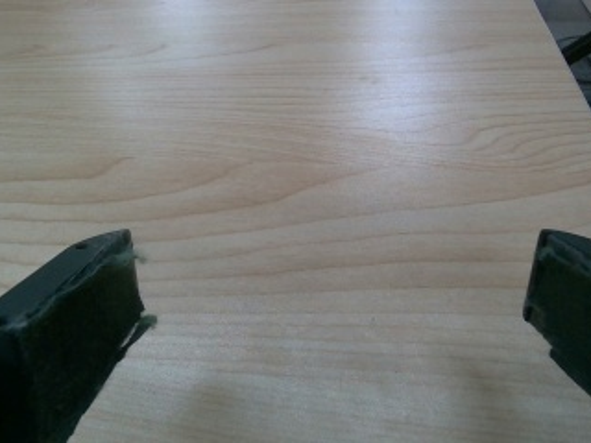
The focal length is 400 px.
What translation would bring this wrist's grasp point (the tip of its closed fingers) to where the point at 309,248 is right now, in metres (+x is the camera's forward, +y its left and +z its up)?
(0.025, 0.005, -0.003)

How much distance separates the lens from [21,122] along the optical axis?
0.643ft

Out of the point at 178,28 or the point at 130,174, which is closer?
the point at 130,174

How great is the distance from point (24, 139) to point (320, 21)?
0.565 ft

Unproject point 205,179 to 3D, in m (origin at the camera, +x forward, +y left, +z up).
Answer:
(0.162, 0.036, 0.017)

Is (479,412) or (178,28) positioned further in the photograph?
(178,28)

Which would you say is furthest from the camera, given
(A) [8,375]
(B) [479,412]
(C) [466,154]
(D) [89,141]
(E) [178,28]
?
(E) [178,28]

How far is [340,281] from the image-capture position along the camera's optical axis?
12.8 centimetres

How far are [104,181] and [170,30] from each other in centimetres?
13.1

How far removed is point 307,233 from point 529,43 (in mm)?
169

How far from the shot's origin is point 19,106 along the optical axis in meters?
0.205

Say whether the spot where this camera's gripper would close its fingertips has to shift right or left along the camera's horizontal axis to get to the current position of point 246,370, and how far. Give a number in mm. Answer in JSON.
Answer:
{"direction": "left", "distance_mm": 23}

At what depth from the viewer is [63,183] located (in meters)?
0.166

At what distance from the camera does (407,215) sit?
143 millimetres

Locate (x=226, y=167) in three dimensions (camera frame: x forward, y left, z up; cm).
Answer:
(16.5, 2.8, 2.2)

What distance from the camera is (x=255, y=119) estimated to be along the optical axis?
184 mm

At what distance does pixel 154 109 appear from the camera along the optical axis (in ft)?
0.639

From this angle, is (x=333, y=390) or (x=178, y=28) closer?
(x=333, y=390)

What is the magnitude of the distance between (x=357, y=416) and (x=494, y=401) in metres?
0.036

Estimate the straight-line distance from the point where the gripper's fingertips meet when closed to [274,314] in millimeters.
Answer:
29

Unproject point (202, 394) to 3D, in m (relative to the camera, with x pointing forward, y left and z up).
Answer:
(0.109, 0.025, -0.047)

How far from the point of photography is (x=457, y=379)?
0.107 m

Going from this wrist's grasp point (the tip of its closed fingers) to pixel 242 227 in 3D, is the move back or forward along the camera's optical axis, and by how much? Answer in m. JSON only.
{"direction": "forward", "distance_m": 0.032}

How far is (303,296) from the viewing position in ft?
0.413

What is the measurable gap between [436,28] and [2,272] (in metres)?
0.238

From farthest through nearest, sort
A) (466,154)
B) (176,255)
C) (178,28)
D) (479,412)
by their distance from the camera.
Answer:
(178,28) → (466,154) → (176,255) → (479,412)

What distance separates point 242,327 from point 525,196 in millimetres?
110
